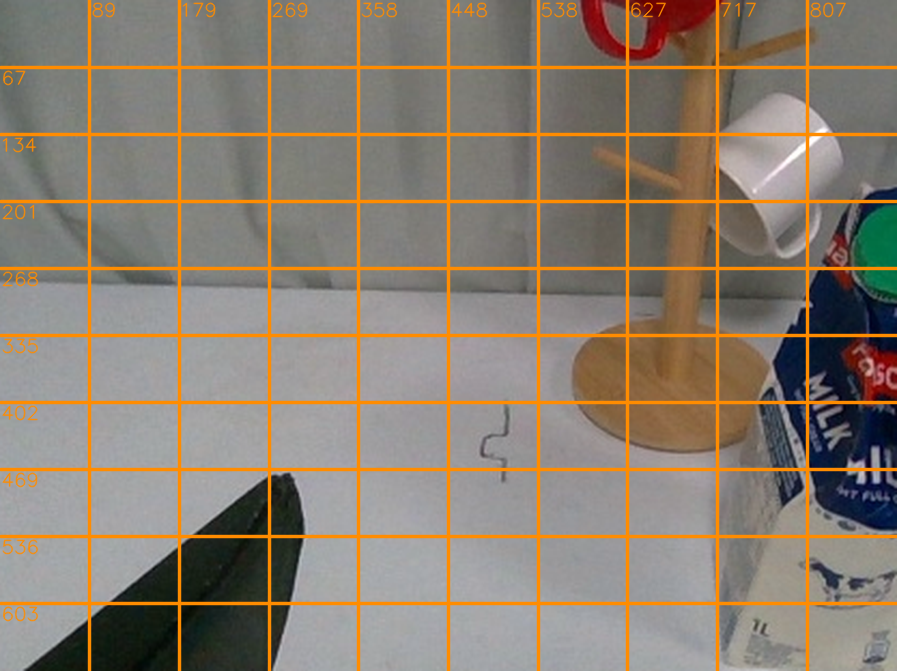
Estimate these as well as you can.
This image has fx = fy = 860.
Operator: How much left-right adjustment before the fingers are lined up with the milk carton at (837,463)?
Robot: Right by 9.0 centimeters
